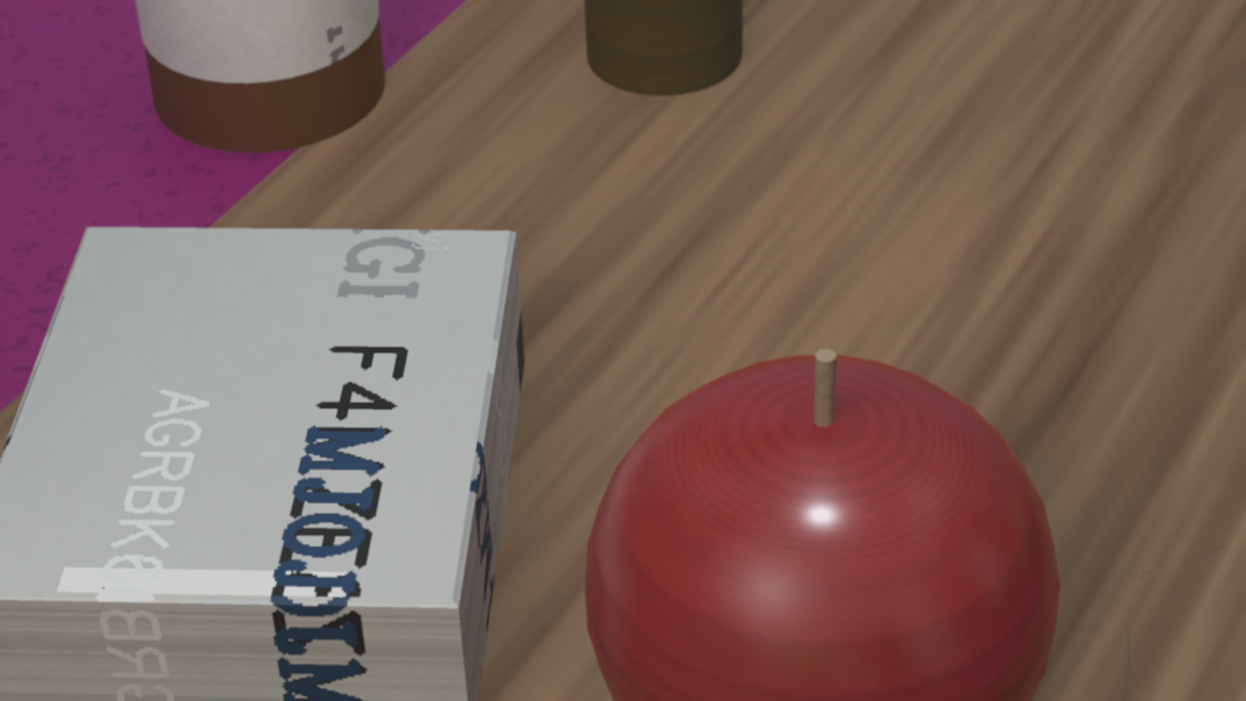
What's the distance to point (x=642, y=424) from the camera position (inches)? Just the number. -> 15.6
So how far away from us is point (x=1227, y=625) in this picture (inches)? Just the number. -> 14.1
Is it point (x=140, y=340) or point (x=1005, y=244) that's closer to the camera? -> point (x=140, y=340)
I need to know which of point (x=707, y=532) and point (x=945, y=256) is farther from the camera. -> point (x=945, y=256)
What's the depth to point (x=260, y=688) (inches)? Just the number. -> 13.4
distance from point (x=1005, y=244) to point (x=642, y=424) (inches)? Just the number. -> 3.0
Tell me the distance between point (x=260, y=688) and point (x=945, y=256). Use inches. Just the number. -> 5.9
